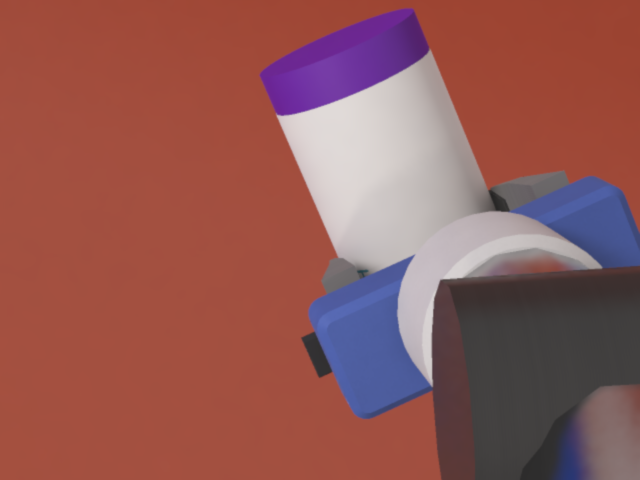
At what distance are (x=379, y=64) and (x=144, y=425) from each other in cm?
126.1

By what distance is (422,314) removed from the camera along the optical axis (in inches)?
19.04

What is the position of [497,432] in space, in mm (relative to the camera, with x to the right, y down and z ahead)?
(39, 42, 379)

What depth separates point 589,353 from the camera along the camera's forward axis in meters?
0.384

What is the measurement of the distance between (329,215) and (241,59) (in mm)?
1484

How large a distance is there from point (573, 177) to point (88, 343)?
58.9cm

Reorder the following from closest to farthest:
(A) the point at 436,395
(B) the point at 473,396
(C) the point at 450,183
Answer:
(B) the point at 473,396 < (A) the point at 436,395 < (C) the point at 450,183

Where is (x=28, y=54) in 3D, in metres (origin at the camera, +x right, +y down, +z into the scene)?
(-0.352, -0.224, 2.078)

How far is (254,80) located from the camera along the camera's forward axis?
81.18 inches

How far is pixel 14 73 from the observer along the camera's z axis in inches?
81.16

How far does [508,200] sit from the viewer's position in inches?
23.81

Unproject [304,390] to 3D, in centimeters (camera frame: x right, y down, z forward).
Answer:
(-1.6, 16.0, 183.3)

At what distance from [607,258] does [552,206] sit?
23 millimetres

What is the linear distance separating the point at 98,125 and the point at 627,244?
1.541 metres

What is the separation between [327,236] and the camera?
194.1 centimetres

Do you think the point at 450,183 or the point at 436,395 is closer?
the point at 436,395

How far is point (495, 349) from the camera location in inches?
15.14

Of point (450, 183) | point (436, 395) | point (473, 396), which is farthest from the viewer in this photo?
point (450, 183)

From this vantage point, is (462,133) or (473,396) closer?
(473,396)

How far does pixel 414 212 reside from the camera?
59.9cm

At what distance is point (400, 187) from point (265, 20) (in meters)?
1.541

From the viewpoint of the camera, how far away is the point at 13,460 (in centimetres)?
178.2

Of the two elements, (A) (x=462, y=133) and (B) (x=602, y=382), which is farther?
(A) (x=462, y=133)
